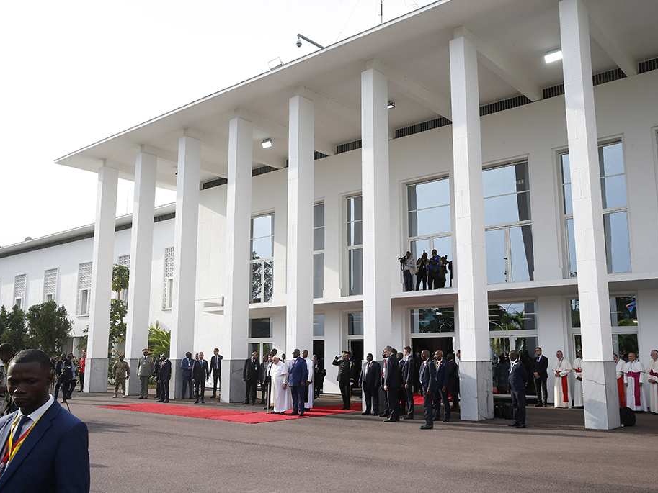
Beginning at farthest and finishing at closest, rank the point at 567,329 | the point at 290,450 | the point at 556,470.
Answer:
the point at 567,329 → the point at 290,450 → the point at 556,470

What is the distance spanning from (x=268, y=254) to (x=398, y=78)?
37.9 ft

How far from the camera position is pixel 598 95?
711 inches

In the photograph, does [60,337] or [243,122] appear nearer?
[243,122]

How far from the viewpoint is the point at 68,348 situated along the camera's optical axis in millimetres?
37697

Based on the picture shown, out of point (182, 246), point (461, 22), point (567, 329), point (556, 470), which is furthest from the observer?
point (182, 246)

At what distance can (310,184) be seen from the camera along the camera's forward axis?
18.6 m

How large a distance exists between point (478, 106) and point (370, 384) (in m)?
7.69

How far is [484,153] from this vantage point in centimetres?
2020

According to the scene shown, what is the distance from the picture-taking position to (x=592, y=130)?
43.4 ft

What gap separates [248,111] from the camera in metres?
21.0

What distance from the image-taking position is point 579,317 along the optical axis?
717 inches

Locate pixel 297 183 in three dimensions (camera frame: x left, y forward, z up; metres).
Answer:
(0.98, 18.15, 1.98)

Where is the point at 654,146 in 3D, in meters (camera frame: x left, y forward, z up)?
(-9.52, 16.85, 2.93)

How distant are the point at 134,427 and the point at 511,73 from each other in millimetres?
14171

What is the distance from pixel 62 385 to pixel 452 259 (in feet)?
44.7

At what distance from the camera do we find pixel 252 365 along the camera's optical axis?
17.7 metres

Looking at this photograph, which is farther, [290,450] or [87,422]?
[87,422]

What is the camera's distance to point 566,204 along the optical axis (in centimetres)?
1853

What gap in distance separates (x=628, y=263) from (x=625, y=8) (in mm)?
7119

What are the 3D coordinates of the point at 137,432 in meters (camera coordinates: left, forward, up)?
(3.79, 11.60, -3.69)

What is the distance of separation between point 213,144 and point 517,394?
1617cm

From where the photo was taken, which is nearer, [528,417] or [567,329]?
[528,417]
